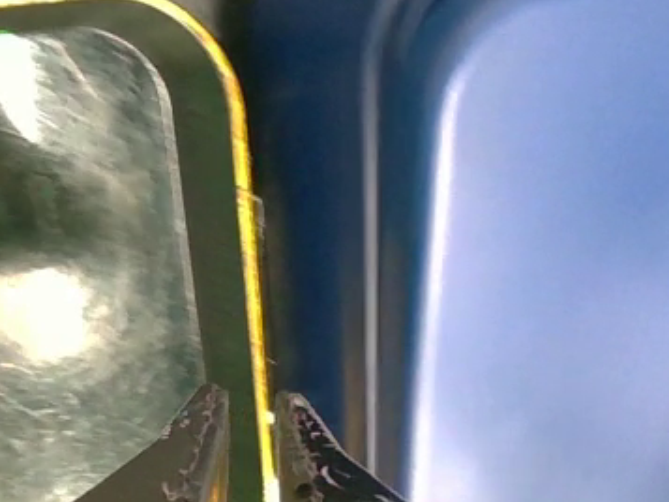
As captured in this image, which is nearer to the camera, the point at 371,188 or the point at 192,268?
the point at 371,188

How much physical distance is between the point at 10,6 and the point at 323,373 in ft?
0.367

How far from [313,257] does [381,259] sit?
0.098 feet

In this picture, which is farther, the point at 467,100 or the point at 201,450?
the point at 467,100

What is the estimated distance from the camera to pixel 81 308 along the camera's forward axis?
7.10 inches

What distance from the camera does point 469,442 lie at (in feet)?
0.572

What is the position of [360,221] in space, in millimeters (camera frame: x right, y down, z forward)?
(5, -6, 155)

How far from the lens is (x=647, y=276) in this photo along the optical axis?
0.186 metres

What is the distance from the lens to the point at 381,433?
0.169 m

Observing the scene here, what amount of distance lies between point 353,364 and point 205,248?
4.9 centimetres

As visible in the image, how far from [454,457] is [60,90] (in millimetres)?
125

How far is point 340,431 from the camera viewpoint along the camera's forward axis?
0.186 metres

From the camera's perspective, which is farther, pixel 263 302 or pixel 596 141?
pixel 263 302

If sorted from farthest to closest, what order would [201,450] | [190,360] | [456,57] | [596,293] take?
[190,360] → [596,293] → [456,57] → [201,450]

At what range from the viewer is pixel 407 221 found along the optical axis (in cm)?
14.3

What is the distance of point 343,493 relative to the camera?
8.8 centimetres

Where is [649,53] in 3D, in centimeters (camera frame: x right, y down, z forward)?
(6.2, -3.9, 15.5)

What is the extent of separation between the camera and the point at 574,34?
5.59 inches

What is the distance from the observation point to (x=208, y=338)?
0.662 feet

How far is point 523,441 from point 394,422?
1.65 inches

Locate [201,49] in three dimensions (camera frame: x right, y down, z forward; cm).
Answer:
(-2.9, -4.3, 15.7)

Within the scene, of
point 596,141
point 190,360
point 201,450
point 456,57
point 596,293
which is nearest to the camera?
point 201,450

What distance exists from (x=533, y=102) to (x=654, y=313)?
82 mm
